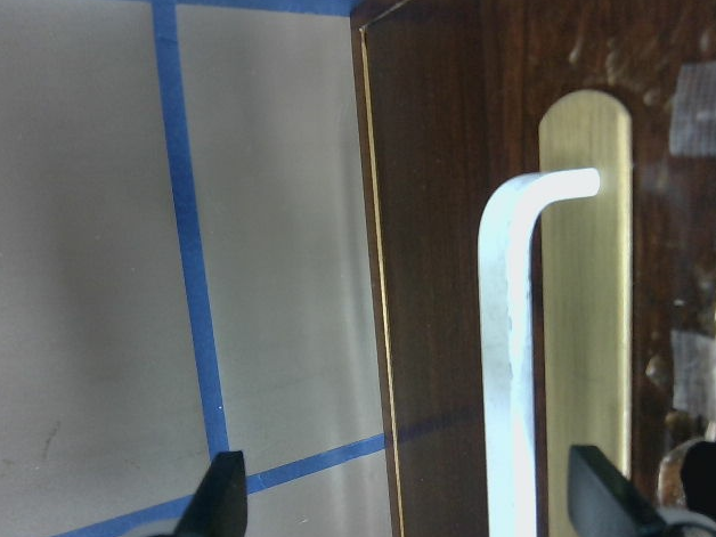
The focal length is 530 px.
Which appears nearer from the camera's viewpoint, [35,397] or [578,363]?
[578,363]

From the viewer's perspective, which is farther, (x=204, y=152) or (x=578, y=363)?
(x=204, y=152)

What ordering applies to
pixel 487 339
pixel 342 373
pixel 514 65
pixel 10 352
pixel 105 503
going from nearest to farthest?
1. pixel 487 339
2. pixel 514 65
3. pixel 10 352
4. pixel 105 503
5. pixel 342 373

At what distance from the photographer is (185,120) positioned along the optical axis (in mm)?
244

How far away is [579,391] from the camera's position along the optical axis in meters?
0.154

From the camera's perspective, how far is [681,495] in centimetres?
13.7

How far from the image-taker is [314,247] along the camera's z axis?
10.98 inches

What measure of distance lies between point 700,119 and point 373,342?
0.691 feet

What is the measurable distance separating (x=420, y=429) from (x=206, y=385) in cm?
11.0

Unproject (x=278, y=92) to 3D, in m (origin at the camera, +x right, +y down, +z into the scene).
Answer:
(-0.039, -0.087, 0.262)

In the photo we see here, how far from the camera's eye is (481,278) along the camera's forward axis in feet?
0.461

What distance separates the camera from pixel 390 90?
0.818 ft

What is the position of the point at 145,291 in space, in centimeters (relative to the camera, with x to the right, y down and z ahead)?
(-9.8, 1.1, 24.4)

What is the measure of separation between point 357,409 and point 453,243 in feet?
0.419

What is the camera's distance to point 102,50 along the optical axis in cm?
22.6

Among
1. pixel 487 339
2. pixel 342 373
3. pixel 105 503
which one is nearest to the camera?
pixel 487 339

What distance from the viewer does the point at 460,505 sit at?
0.250 m

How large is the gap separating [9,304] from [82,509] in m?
0.099

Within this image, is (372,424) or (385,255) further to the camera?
(372,424)

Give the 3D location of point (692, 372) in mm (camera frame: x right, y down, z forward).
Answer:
(80, 25, 126)

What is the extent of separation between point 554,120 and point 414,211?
10.2 centimetres

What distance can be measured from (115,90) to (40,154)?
0.136ft

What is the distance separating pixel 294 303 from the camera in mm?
277
